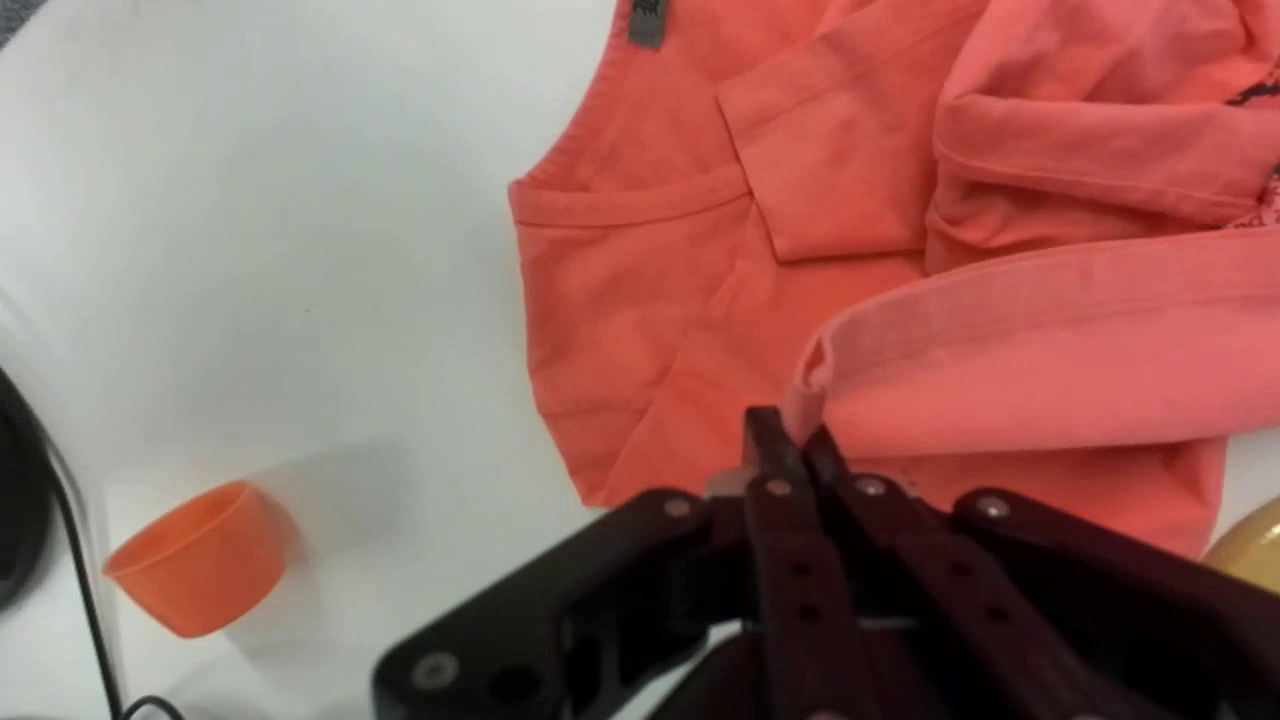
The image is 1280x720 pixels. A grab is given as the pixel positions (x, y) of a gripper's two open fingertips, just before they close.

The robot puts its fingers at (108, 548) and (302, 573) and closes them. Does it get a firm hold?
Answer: Yes

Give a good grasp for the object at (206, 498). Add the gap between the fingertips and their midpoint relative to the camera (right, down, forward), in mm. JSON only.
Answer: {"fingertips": [[162, 503], [262, 628]], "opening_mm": 66, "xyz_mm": [-180, 86, 307]}

